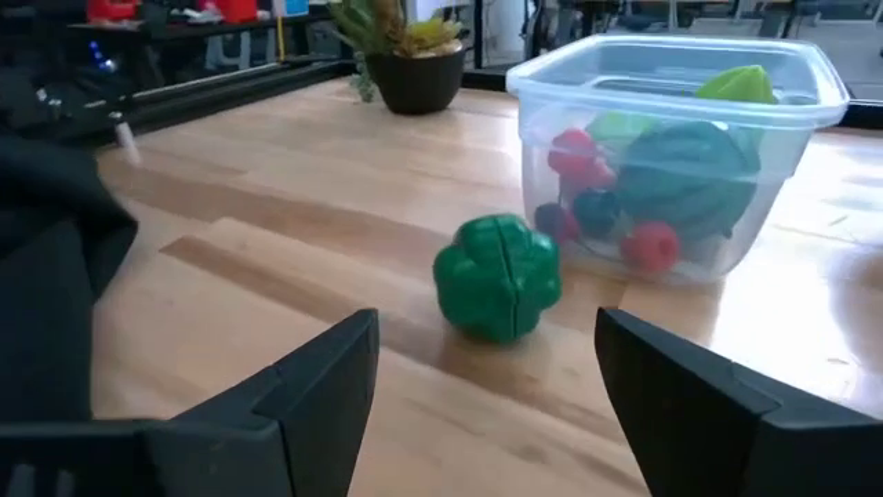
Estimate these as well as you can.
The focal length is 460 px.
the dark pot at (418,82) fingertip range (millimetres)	371
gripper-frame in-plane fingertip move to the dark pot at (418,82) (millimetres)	left by 39 and up by 55
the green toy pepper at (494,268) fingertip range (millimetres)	50
